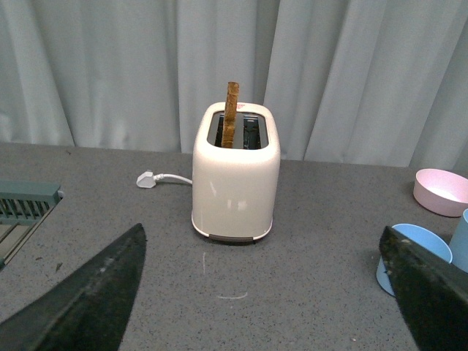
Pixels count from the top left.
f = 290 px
Q1. How far ahead of your fingertips is the cup seen at (423,237), counting only the way the gripper faces, in cm? Round it. Reply in plain English.
A1. Approx. 23 centimetres.

Q2. sideways and vertical correction to aim the gripper at the cup seen at (423,237), in cm? Round it. Reply in plain English.
A2. I'd say 26 centimetres right and 21 centimetres down.

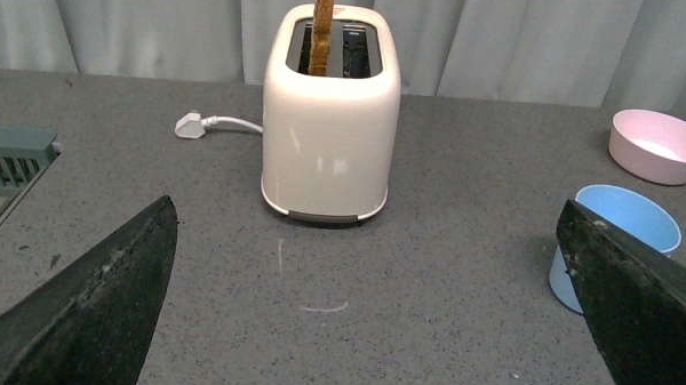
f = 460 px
Q3. How far ahead of your fingertips is the cup seen at (628,209), counting only the way the gripper faces, in cm? Round it. Reply in plain English.
A3. Approx. 24 centimetres.

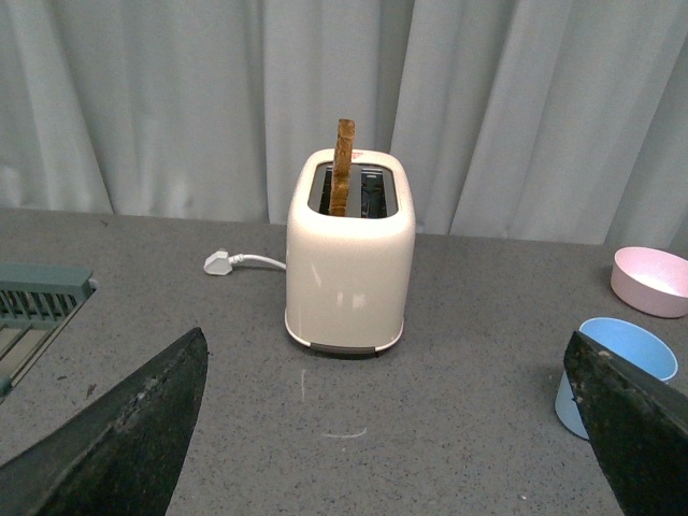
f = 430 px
Q4. How far ahead of your fingertips is the cup seen at (627,339), counting only the way the gripper faces, in cm? Round it. Reply in plain English.
A4. Approx. 24 centimetres.

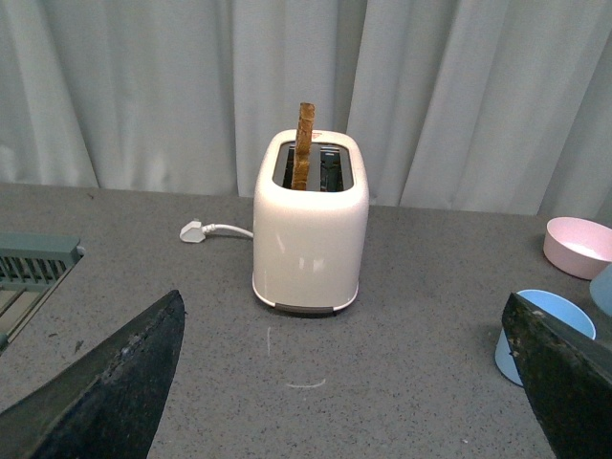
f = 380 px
Q5. How far ahead of your fingertips is the cup seen at (557,306), counting only the way the gripper faces, in cm? Round it. Reply in plain English.
A5. Approx. 23 centimetres.

